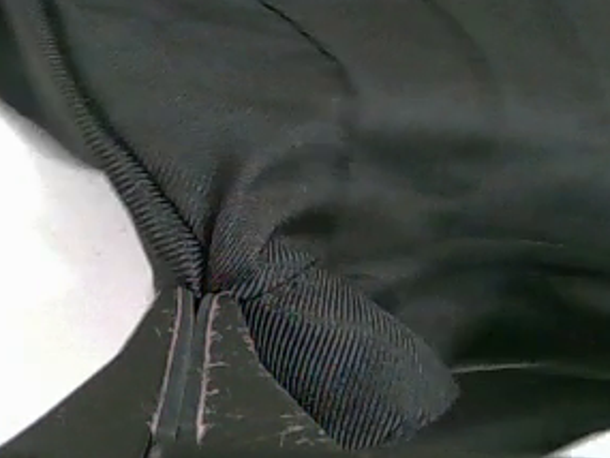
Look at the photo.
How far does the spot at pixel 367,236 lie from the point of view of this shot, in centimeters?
The camera is 24.5 centimeters from the spot at pixel 367,236.

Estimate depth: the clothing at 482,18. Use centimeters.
Depth: 25.7 centimeters.

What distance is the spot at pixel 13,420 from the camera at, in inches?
Looks like 10.3 inches.

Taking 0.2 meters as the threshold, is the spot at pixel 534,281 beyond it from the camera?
Yes

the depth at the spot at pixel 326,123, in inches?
Roughly 8.4 inches.

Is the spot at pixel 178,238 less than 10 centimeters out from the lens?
No

